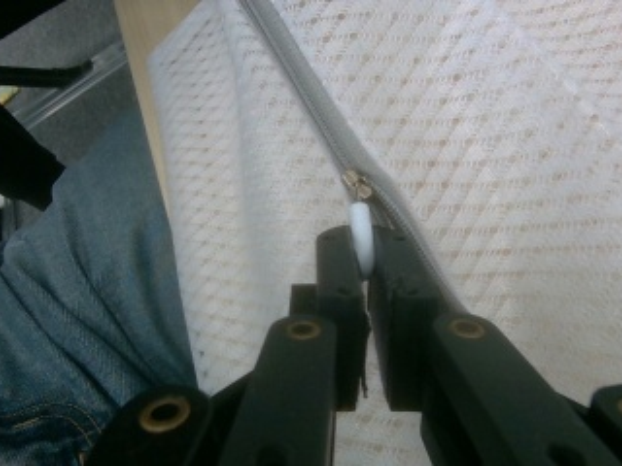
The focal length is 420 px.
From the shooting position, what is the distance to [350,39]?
0.540 feet

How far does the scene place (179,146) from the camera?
0.593ft

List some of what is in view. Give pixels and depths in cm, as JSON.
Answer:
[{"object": "zipper tape", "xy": [300, 80], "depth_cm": 16.3}]

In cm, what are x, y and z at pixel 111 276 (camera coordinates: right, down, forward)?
(-11.1, 2.4, 23.8)

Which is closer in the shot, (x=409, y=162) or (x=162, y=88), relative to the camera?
(x=409, y=162)

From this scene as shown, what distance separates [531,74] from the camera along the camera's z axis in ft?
0.46

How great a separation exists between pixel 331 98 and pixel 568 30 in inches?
3.27

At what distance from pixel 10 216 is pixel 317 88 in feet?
4.37

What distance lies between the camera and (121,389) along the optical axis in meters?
0.23

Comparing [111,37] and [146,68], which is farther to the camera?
[111,37]

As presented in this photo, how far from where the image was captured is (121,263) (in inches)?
9.36

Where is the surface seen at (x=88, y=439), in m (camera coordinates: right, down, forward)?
(-0.111, 0.104, 0.214)

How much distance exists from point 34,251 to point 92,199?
4.7 cm

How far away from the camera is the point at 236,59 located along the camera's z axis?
17.9cm

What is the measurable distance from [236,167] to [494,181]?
95 mm

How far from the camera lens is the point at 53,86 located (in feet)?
4.19

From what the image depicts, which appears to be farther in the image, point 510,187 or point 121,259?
point 121,259

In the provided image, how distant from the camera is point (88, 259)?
24.1 cm
